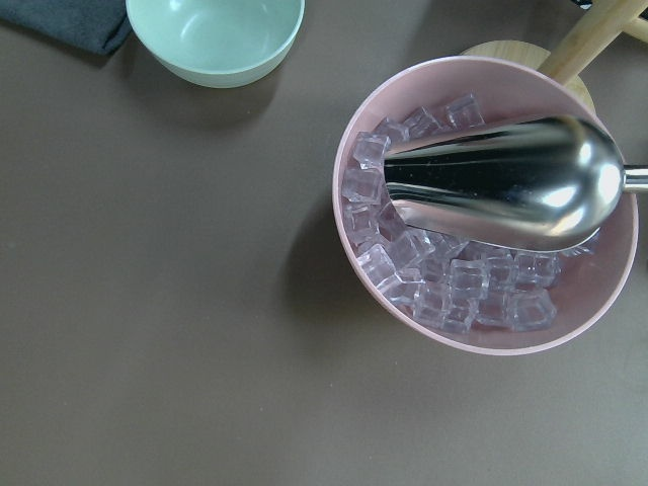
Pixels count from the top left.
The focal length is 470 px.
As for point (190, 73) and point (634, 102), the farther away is point (634, 102).
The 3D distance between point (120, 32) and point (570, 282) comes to 41.0 cm.
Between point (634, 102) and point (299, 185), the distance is 32.6 cm.
